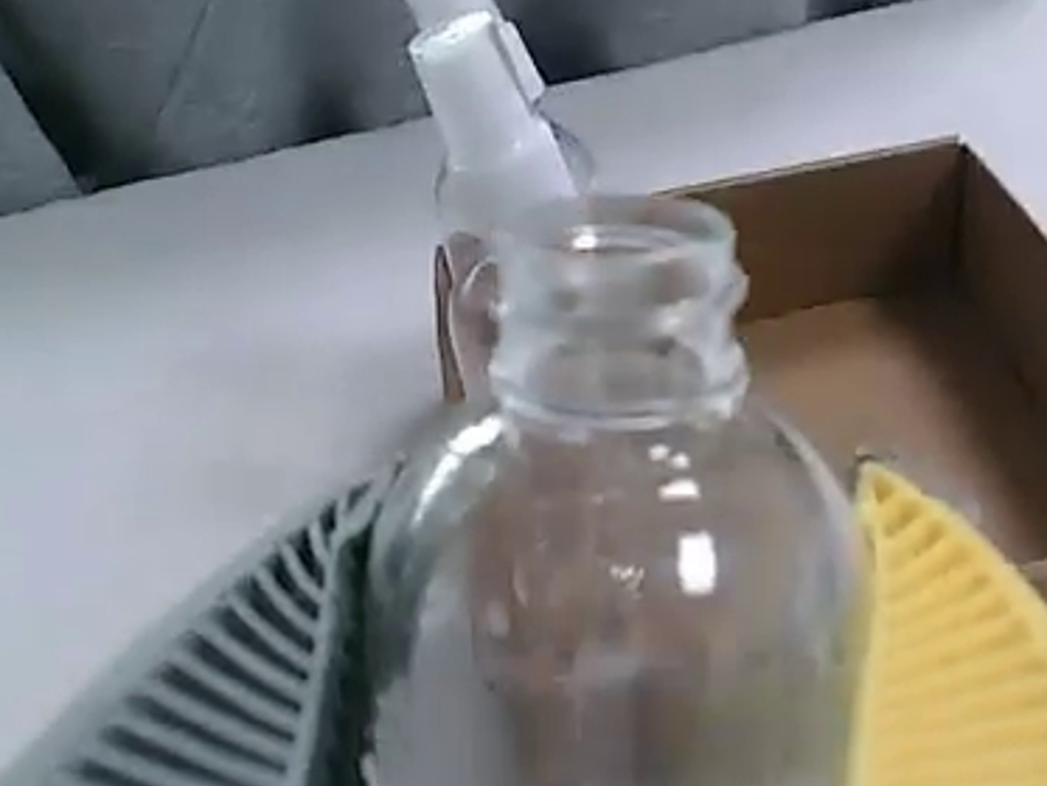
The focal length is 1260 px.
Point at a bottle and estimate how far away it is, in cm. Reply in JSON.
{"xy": [613, 565], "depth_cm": 9.8}
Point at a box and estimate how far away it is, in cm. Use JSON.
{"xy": [919, 327], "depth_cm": 37.1}
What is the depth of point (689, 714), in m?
0.098
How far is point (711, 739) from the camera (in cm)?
9.9
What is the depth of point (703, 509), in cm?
10.1
